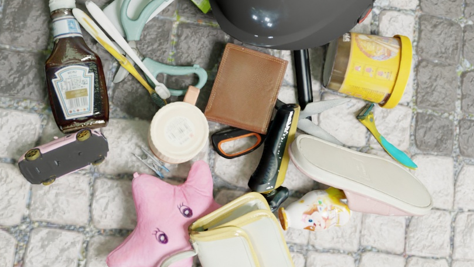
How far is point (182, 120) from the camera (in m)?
0.73
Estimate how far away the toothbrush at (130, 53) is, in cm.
78.2
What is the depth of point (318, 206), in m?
0.79
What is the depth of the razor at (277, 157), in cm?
79.7
